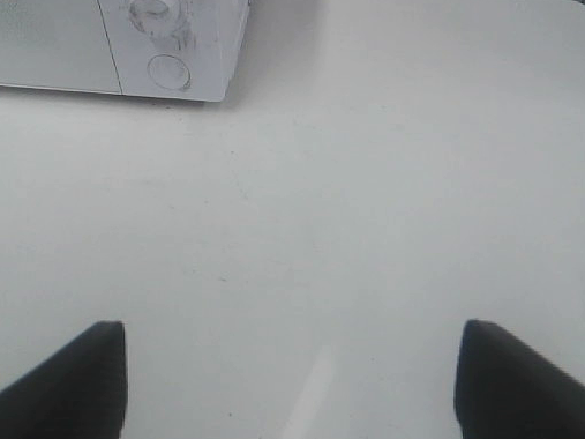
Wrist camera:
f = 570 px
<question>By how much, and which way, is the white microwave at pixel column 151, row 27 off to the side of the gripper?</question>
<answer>Probably 0.102 meters to the left.</answer>
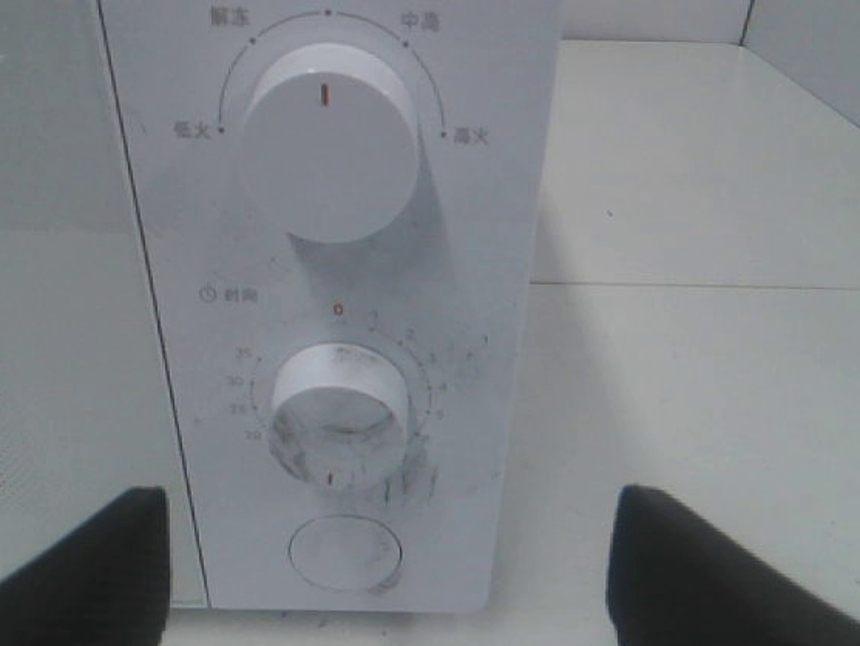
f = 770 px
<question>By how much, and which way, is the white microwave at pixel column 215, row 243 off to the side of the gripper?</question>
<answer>Probably 0.041 meters to the left.</answer>
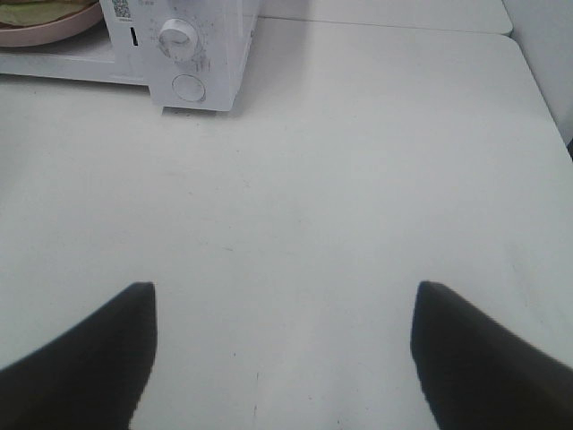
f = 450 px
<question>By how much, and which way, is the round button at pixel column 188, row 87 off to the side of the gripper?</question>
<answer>Probably 0.101 meters to the left.</answer>
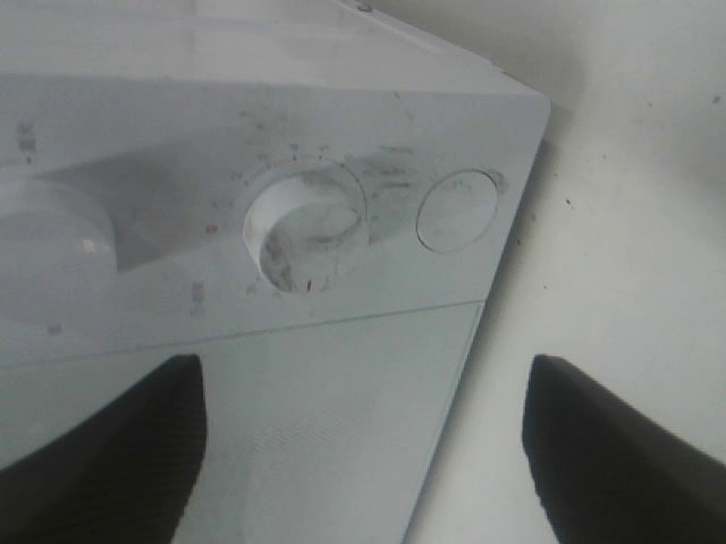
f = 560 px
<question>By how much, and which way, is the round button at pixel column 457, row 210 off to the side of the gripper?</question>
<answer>Probably 0.037 meters to the right.</answer>
